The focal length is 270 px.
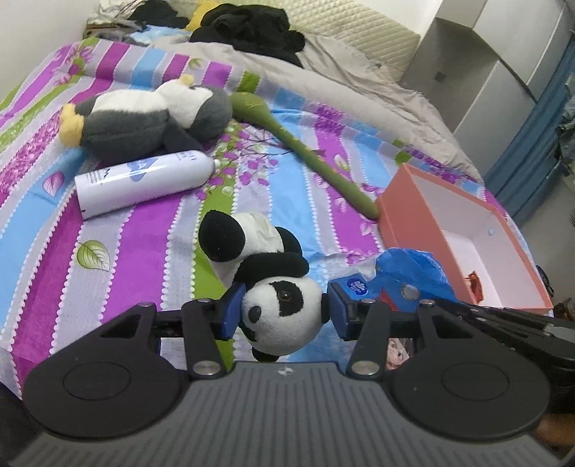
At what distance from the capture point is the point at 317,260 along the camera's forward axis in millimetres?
377

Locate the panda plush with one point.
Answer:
[280,308]

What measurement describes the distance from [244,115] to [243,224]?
1.598 ft

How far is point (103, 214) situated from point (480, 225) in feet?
2.606

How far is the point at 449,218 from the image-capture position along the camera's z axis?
552mm

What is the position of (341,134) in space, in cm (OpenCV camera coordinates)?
(14.5, -24.3, 68.2)

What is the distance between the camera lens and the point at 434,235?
0.341 meters

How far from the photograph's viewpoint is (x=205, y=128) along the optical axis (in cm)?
42.1

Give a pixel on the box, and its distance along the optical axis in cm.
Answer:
[416, 223], 38.7 cm

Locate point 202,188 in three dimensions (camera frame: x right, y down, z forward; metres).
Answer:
(-0.134, -0.059, 0.413)

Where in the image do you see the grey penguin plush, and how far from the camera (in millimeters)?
(143, 122), 339 millimeters

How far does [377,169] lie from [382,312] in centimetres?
61.2

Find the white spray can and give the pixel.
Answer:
[143,181]

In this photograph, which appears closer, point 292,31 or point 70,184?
point 70,184

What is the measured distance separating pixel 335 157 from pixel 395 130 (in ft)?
0.979

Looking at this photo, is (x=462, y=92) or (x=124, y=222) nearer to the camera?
(x=124, y=222)

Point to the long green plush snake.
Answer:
[312, 154]

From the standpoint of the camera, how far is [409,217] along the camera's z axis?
0.408 meters

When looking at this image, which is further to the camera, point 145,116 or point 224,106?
point 224,106

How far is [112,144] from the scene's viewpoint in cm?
30.8

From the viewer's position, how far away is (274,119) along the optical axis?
1.913 ft

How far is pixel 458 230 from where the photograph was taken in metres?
0.578

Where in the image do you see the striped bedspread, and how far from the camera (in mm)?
[151, 248], 299 mm
